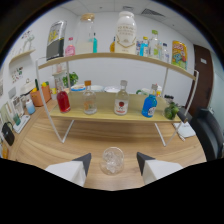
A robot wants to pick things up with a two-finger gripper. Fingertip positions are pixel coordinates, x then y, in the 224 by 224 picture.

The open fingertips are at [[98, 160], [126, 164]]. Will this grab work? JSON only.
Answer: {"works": true}

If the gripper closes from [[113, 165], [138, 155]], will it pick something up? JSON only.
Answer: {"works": false, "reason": "finger_hits_object"}

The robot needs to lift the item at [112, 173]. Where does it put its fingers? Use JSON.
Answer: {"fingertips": [[98, 160], [126, 163]]}

